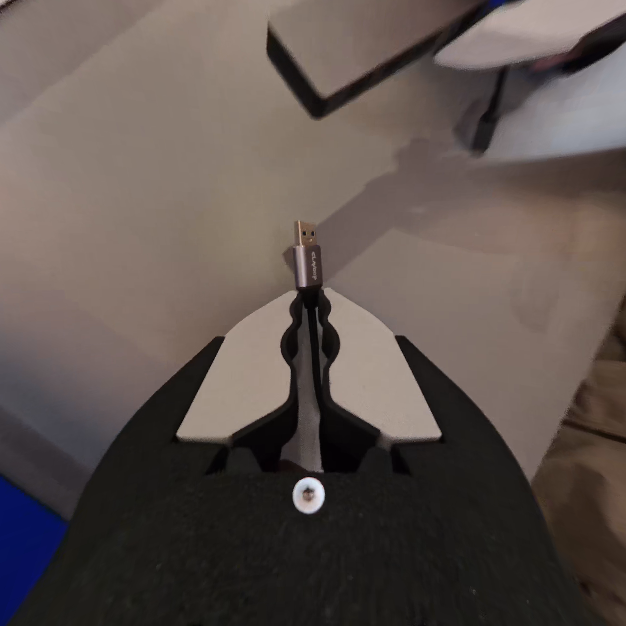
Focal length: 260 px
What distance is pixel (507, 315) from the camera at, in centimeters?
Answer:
About 21.1 cm.
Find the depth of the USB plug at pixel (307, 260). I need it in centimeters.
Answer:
That's 13.2 cm.
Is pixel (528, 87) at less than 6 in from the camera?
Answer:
Nope.
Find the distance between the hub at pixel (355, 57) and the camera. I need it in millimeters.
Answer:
Somewhere near 94 mm.
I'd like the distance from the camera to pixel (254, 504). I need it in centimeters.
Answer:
4.8 cm.
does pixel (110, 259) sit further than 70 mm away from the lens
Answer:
Yep.
